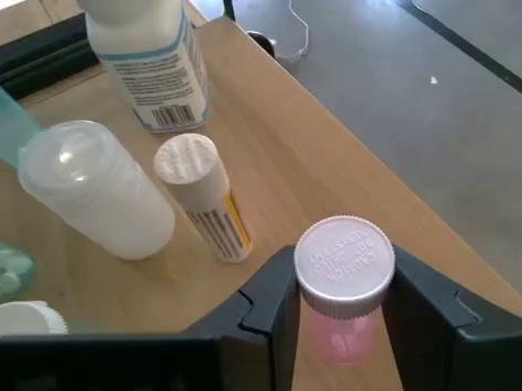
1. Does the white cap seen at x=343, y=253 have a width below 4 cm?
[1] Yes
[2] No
1
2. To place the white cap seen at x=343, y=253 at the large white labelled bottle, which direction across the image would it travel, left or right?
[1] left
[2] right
1
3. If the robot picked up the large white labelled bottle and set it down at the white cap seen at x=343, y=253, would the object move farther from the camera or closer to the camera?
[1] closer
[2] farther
1
